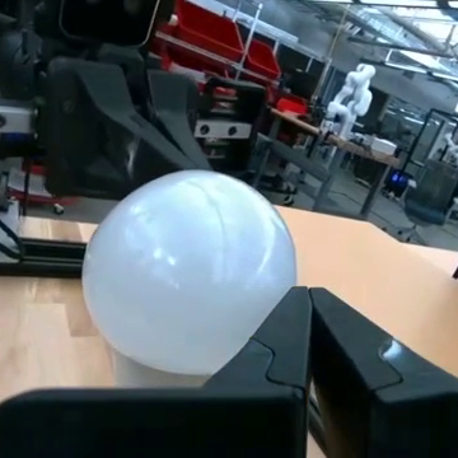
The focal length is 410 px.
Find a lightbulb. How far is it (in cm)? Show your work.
Pixel: (188, 262)
Endpoints: (116, 350), (252, 188)
Apparent size = √((252 − 116)² + (350 − 188)²) = 212 px
Physical size ≈ 5.6 cm
Distance = focal length × physical size ÷ apparent size = 410 × 5.6 ÷ 212 = 10.8 cm
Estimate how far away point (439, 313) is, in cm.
88.9
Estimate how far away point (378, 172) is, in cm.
359.8
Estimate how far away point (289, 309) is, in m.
0.088
